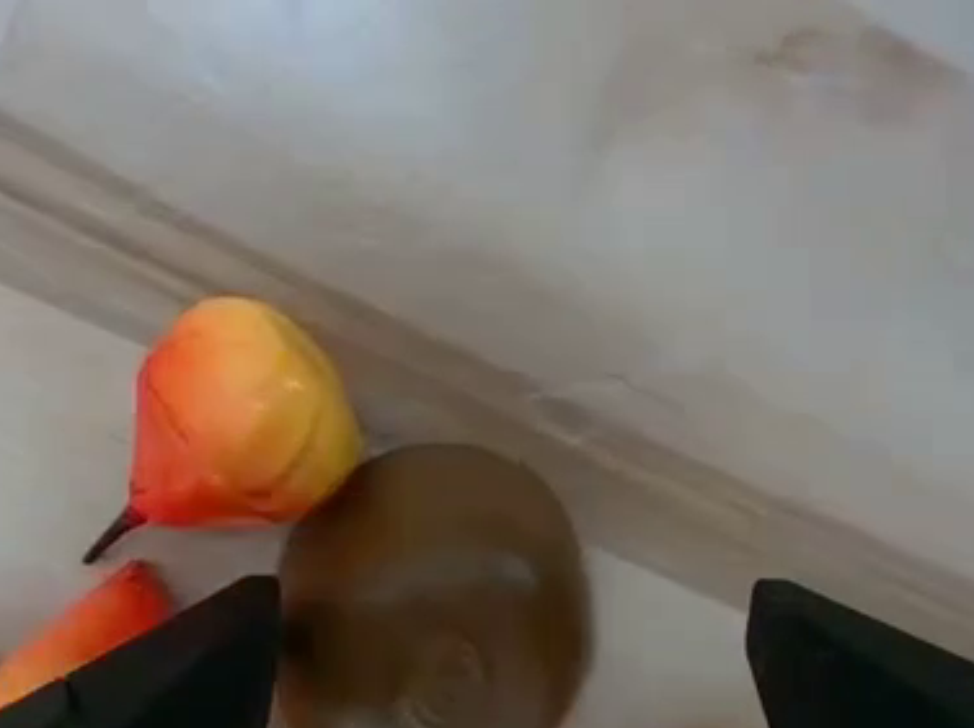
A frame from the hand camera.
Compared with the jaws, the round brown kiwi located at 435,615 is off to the left.
